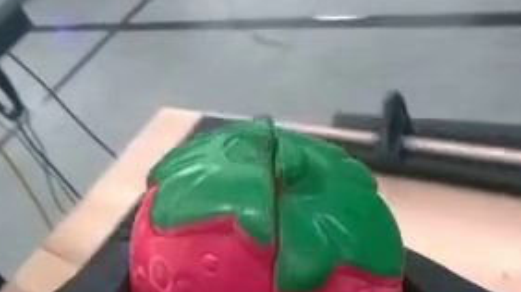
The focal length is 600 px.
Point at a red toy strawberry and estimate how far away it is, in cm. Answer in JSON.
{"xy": [265, 254], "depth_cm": 7.7}
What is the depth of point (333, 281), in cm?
7.8
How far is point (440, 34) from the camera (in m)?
2.06
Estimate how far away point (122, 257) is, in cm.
9.6
